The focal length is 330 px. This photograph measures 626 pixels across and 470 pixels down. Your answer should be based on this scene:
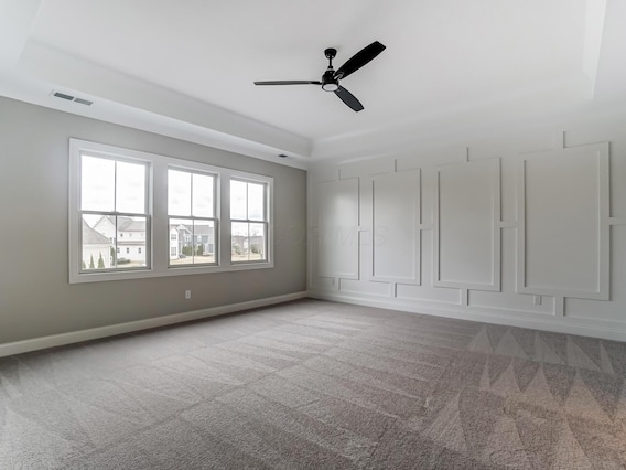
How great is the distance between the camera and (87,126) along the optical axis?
3.98 meters

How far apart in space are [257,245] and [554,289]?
4592 millimetres

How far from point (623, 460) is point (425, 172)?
13.8ft

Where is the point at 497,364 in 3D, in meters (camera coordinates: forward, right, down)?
(3.16, 1.80, 1.26)

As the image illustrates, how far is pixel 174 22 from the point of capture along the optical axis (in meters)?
2.75

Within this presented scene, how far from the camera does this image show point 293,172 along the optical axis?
6678 millimetres

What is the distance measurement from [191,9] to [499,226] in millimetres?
4453

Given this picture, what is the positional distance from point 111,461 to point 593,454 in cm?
268

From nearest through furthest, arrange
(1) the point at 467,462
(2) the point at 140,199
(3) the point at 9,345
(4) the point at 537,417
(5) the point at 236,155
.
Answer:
(1) the point at 467,462
(4) the point at 537,417
(3) the point at 9,345
(2) the point at 140,199
(5) the point at 236,155

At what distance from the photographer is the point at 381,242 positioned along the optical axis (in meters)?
5.81

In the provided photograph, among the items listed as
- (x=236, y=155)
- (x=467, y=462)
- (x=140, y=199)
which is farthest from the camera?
(x=236, y=155)

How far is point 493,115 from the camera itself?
4.40m

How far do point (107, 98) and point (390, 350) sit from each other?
4.12 metres

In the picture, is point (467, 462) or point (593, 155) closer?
point (467, 462)

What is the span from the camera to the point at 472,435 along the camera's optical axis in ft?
6.61

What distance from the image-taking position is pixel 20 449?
1909mm

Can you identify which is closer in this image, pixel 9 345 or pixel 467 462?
pixel 467 462

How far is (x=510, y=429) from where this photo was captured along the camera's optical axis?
207 centimetres

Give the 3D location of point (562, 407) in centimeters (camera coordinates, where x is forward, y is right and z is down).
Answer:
(234, 180, 124)

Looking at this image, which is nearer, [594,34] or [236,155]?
[594,34]

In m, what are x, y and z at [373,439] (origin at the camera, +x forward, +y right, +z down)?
(1.98, 0.37, 1.24)

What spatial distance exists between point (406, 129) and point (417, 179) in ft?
2.68

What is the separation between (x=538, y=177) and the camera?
433cm
